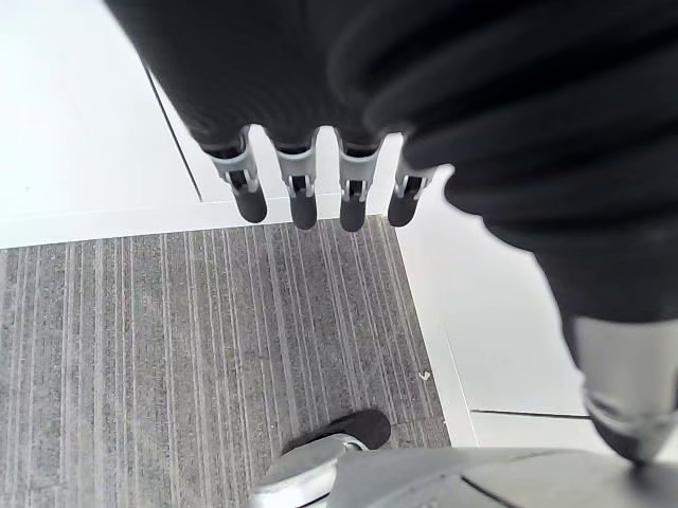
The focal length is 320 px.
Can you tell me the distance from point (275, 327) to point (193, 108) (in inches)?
21.28

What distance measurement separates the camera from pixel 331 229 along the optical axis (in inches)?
26.60

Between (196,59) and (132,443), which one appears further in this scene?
(132,443)

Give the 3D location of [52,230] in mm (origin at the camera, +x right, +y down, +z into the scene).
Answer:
(-507, -53, 546)

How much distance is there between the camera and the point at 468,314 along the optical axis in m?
0.460

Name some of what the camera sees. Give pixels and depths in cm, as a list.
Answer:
- striped floor (160,350): 54.7 cm

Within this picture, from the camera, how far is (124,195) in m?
0.489

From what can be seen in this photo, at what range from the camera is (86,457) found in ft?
1.585

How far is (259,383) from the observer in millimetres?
553

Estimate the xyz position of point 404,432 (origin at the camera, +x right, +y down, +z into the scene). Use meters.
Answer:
(0.093, 0.299, 0.565)

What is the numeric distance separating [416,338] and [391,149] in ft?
1.154

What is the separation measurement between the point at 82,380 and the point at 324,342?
394 millimetres

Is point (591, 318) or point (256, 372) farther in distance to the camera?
point (256, 372)

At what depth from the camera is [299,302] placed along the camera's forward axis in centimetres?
61.1

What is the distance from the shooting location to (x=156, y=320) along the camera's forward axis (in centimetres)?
56.3

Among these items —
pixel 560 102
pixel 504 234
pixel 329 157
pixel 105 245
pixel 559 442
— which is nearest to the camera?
pixel 560 102

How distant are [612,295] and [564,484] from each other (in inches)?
3.31

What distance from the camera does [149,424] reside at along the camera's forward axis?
0.510m
